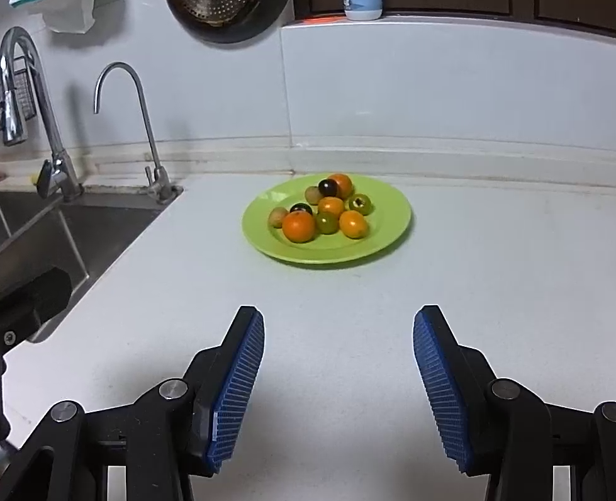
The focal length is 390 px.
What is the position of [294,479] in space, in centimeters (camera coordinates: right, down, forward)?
(-1.2, 16.5, 24.4)

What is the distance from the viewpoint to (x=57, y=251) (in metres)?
0.565

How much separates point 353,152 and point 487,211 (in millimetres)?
234

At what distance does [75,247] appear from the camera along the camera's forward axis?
55.9cm

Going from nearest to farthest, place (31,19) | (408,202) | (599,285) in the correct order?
1. (599,285)
2. (408,202)
3. (31,19)

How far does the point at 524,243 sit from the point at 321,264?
0.827 feet

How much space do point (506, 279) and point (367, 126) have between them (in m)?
0.333

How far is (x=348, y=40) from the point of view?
1.683 feet

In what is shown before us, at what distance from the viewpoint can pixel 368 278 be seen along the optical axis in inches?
16.39

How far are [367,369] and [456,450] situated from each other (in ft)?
0.840

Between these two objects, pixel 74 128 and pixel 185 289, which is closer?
pixel 185 289

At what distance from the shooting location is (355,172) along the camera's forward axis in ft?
2.051

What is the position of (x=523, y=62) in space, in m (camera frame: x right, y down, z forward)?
(0.316, -0.273, 0.459)

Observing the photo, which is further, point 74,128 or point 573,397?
point 74,128

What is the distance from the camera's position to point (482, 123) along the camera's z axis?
0.534 meters

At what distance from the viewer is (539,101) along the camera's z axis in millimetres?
486

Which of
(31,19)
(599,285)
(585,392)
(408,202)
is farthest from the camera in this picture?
(31,19)

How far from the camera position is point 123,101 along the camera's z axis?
668 millimetres

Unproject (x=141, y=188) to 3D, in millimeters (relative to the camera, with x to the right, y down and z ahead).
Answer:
(-320, -112, 690)

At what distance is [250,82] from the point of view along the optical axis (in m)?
0.589

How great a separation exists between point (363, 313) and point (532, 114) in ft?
1.368

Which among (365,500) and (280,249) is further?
(280,249)

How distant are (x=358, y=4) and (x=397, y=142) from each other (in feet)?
0.748
